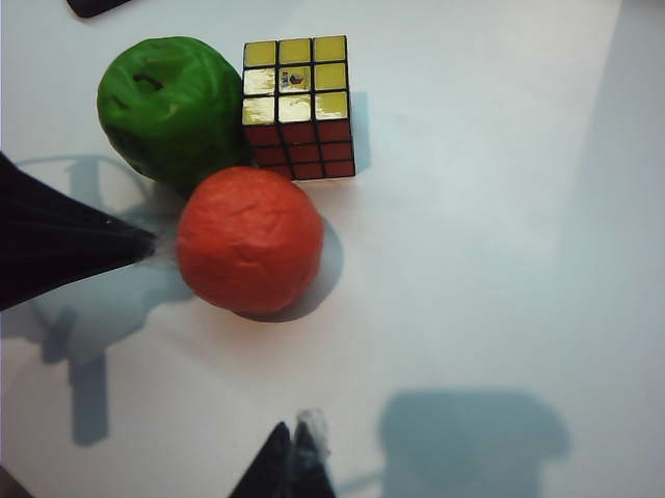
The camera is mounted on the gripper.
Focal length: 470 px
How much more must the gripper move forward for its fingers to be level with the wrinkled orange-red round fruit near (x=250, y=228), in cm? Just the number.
11.9
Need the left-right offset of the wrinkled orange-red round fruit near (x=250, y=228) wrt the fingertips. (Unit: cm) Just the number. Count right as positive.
-3.2
